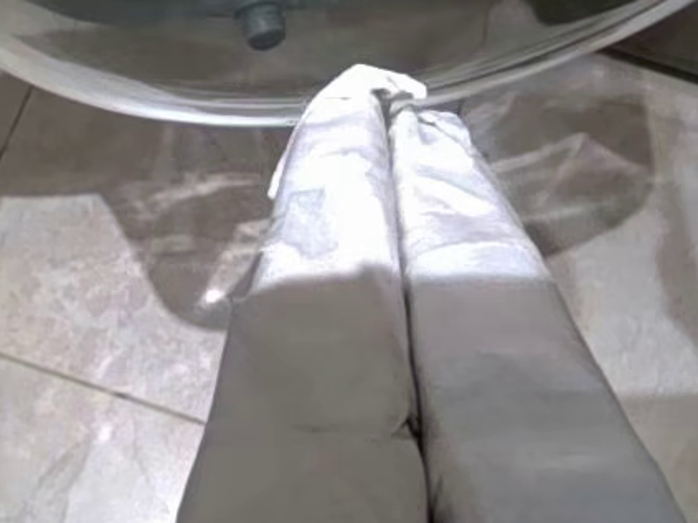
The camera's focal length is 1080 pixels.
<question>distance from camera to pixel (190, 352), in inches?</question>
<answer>30.8in</answer>
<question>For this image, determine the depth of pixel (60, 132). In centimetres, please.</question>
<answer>82.5cm</answer>
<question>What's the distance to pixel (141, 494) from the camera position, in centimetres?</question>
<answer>75.0cm</answer>
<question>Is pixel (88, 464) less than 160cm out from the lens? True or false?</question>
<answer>True</answer>
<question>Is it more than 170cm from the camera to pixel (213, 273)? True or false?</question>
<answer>False</answer>
